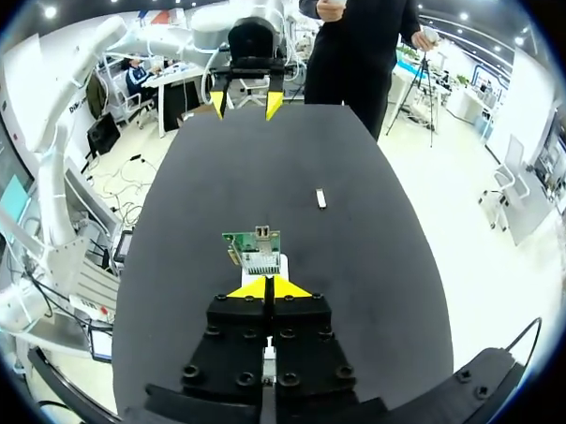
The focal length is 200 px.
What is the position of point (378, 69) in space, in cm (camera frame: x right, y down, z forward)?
(42.3, -61.7, 62.5)

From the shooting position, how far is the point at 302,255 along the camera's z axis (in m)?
0.351

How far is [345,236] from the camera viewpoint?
36.9 cm

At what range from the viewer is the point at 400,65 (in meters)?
1.810

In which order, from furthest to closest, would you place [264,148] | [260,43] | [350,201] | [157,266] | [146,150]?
[146,150] → [264,148] → [350,201] → [157,266] → [260,43]

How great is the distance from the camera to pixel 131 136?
2138 millimetres

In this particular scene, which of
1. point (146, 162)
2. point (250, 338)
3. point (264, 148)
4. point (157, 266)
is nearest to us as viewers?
point (250, 338)

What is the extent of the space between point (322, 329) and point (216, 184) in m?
0.439

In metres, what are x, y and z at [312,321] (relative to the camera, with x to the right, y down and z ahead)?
(0.014, 0.052, 0.083)

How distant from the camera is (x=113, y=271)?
699 mm

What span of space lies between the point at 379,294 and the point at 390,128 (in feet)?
7.842

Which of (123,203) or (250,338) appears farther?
(123,203)

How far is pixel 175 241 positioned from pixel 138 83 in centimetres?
289.2

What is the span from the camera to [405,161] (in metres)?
1.701

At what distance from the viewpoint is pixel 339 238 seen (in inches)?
14.48

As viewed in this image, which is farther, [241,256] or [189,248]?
[189,248]

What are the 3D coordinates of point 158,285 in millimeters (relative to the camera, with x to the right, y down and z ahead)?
(-243, 147, 316)

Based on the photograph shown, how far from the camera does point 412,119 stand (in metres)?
2.264

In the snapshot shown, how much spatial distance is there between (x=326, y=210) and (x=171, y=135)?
236.1cm

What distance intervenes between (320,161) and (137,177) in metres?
1.953

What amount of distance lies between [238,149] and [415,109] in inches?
134.86

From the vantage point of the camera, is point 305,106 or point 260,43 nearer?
point 260,43

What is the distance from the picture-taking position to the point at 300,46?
3959mm
